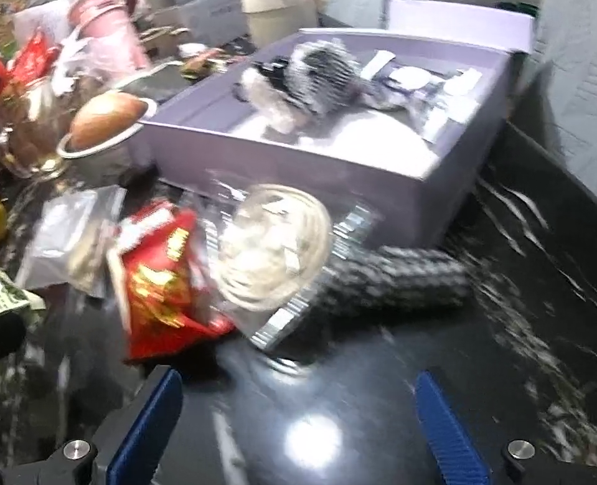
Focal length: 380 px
<question>Would the dark marbled tabletop located at [586, 277] be farther from the viewpoint than the spot at pixel [528, 212]? Return a boolean.</question>
<answer>false</answer>
<question>Distance of the spot at pixel [335, 467] from the lens?</question>
<answer>Around 0.133 meters.</answer>
<question>Find the depth of the spot at pixel [564, 309].</question>
<answer>Somewhere near 0.160 meters.</answer>
<question>what depth is the spot at pixel [153, 250] at</question>
<answer>It's 0.177 meters away.</answer>
<question>Is the spot at pixel [383, 326] nearer to the camera than the spot at pixel [565, 139], or the other way round?</question>
<answer>The spot at pixel [383, 326] is nearer.</answer>
<question>Depth to the black-and-white checked fabric roll located at [394, 283], please.</question>
<answer>Somewhere near 0.166 meters.</answer>
